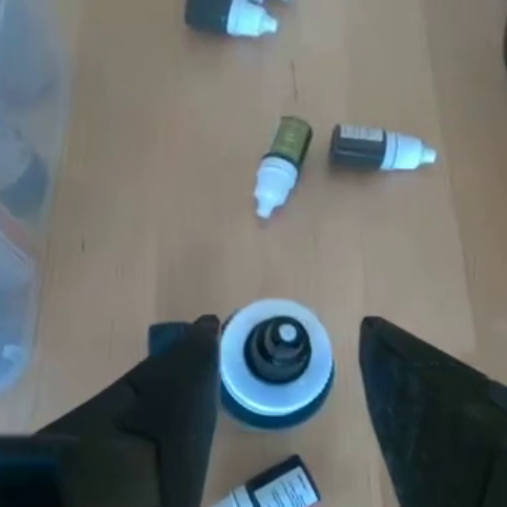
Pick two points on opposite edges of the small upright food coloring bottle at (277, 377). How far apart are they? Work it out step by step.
Real span ≈ 3.2 cm
Opposite edges: (277, 300), (277, 429)
Span in pixels = 429 − 300 = 129 px
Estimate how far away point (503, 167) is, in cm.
24.0
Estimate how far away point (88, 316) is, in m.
0.21
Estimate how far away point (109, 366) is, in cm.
20.6
